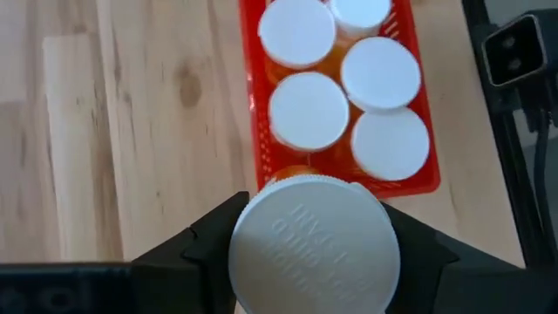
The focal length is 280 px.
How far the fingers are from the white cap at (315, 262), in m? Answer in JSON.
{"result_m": 0.035}
